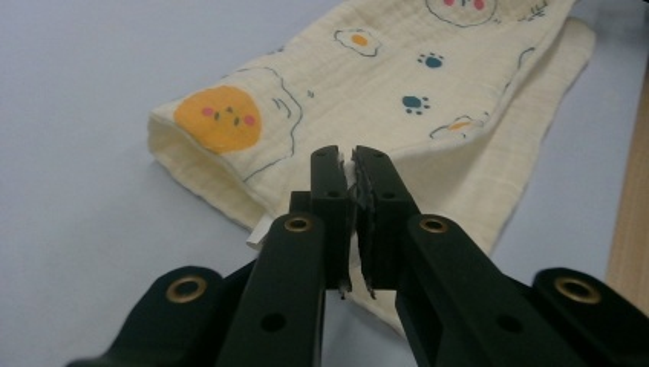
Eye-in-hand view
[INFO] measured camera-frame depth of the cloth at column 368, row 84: 201 millimetres
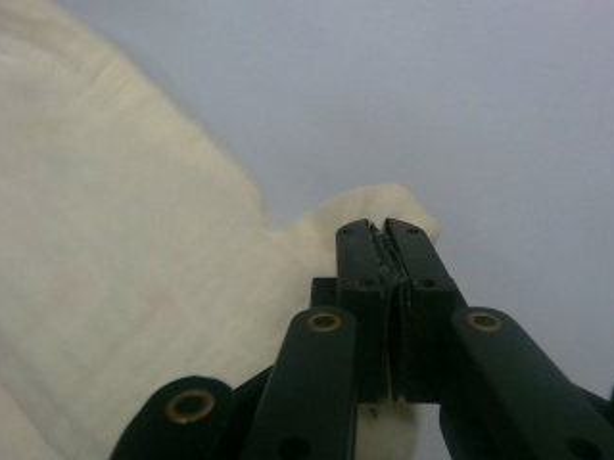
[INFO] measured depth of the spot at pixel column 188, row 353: 136 millimetres
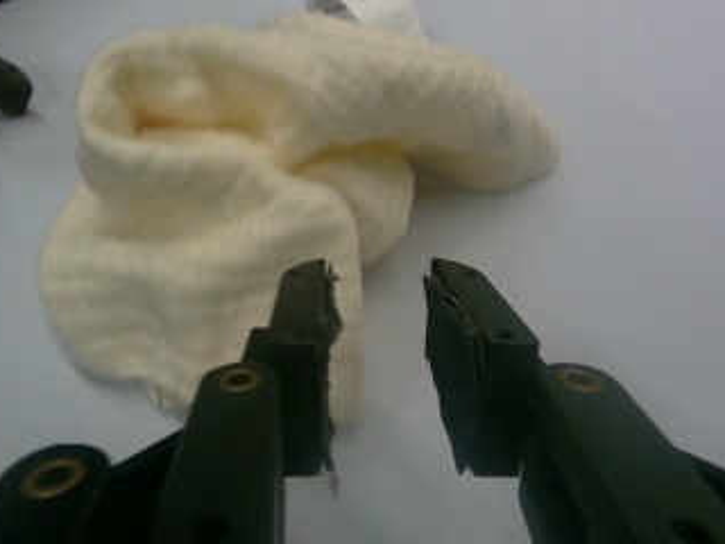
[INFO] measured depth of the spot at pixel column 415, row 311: 172 millimetres
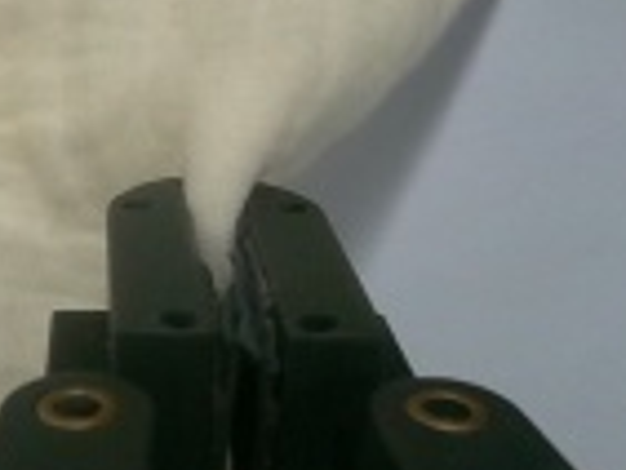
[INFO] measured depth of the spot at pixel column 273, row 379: 85 millimetres
